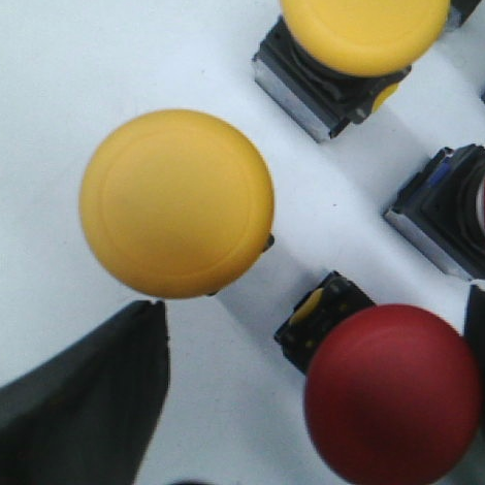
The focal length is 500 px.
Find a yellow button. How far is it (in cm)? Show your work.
Pixel: (176, 191)
Endpoints: (79, 203), (272, 203)
Size in the image = 272 - 79 = 193 px
True size ≈ 3.7 cm
Depth = focal length * true size / size in the image = 500 * 3.7 / 193 = 9.6 cm
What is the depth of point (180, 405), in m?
0.170
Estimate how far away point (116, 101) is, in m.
0.173
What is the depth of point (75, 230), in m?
0.169
